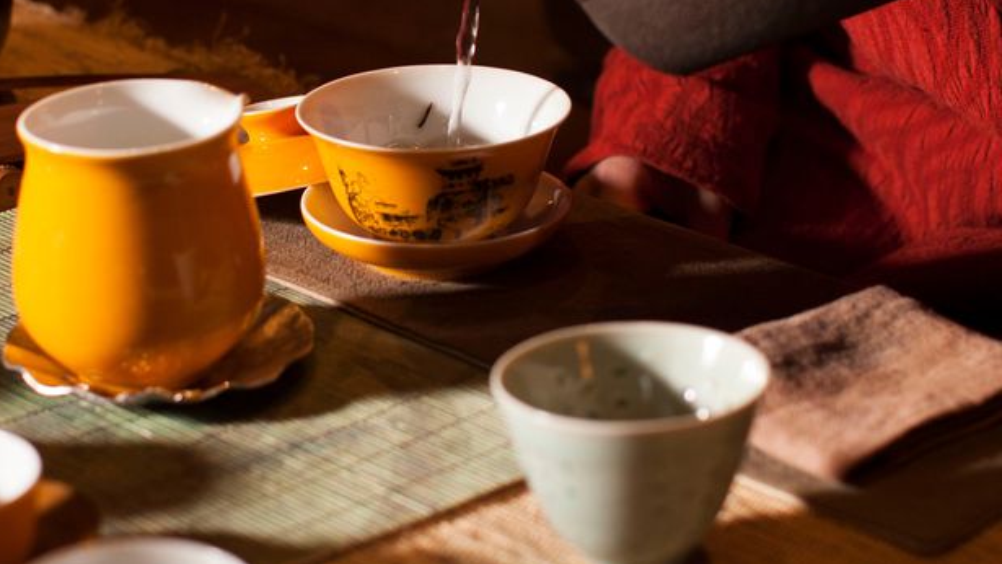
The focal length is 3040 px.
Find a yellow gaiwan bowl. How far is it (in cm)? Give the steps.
Pixel: (434, 147)
Endpoints: (320, 150), (551, 144)
Apparent span = √((551 - 320)² + (150 - 144)²) = 231 px
Actual span ≈ 8.1 cm
Depth = focal length × actual span / apparent span = 3040 × 8.1 / 231 = 106.6 cm
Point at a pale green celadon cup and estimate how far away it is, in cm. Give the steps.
Pixel: (631, 432)
Endpoints: (517, 344), (719, 507)
Apparent span = √((719 - 517)² + (507 - 344)²) = 260 px
Actual span ≈ 7.3 cm
Depth = focal length × actual span / apparent span = 3040 × 7.3 / 260 = 85.4 cm
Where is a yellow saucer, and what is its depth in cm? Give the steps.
Pixel: (222, 375)
Endpoints: (4, 365), (313, 346)
Apparent span = √((313 - 4)² + (365 - 346)²) = 310 px
Actual span ≈ 10.0 cm
Depth = focal length × actual span / apparent span = 3040 × 10.0 / 310 = 98.1 cm
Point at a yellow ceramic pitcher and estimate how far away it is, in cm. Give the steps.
Pixel: (137, 232)
Endpoints: (131, 82), (140, 388)
Apparent span = √((140 - 131)² + (388 - 82)²) = 306 px
Actual span ≈ 9.5 cm
Depth = focal length × actual span / apparent span = 3040 × 9.5 / 306 = 94.4 cm
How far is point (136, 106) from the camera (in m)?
0.993
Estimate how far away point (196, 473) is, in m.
0.924
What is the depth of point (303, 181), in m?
1.134
